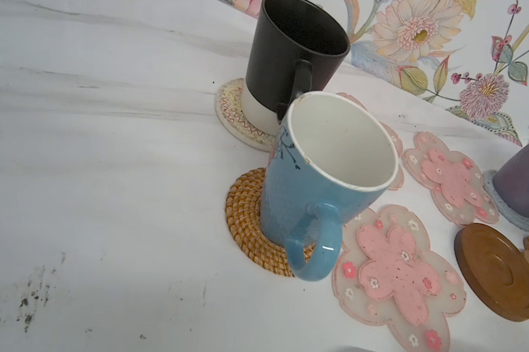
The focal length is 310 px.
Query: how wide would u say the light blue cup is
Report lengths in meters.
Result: 0.07 m
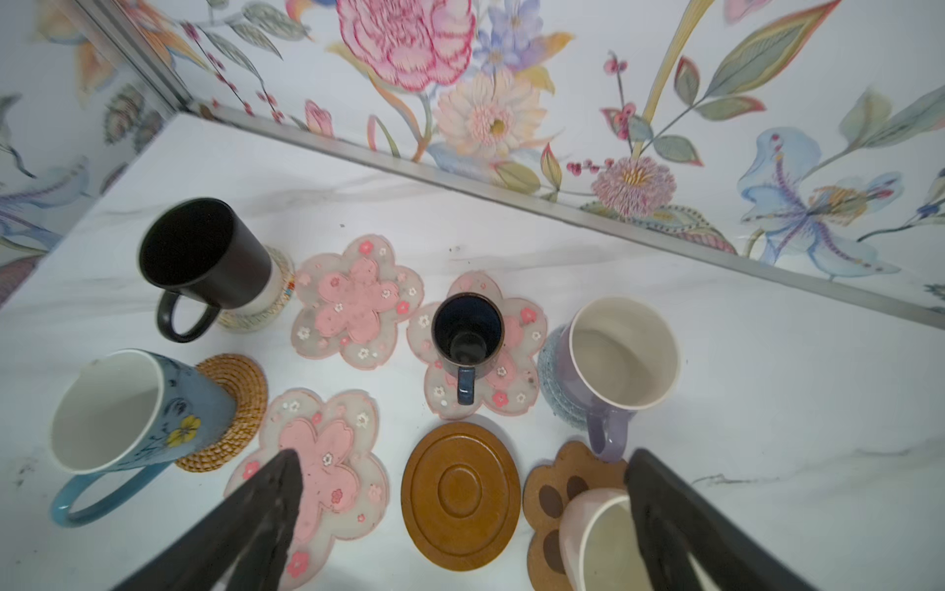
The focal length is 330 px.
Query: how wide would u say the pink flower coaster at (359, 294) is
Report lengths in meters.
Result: 0.15 m
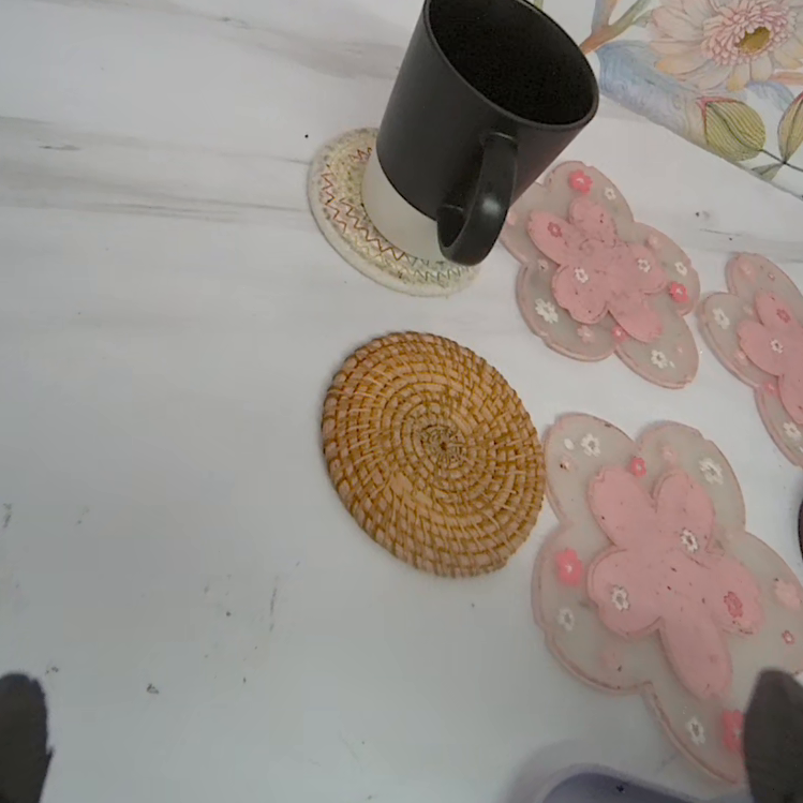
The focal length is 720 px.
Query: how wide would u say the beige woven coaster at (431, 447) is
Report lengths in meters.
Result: 0.11 m
